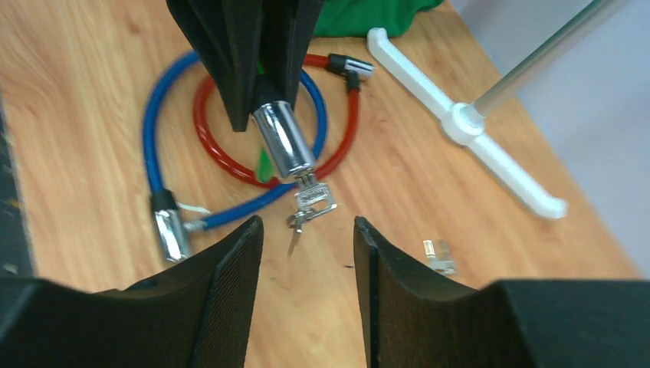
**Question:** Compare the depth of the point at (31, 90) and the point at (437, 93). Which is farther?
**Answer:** The point at (437, 93) is the farther one.

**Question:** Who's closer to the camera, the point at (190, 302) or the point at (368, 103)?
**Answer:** The point at (190, 302), it seems.

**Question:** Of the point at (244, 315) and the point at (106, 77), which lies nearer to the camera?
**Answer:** The point at (244, 315), it seems.

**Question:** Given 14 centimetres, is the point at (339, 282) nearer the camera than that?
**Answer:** Nope

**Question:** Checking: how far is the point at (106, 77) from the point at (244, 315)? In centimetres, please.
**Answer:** It's about 30.7 centimetres.

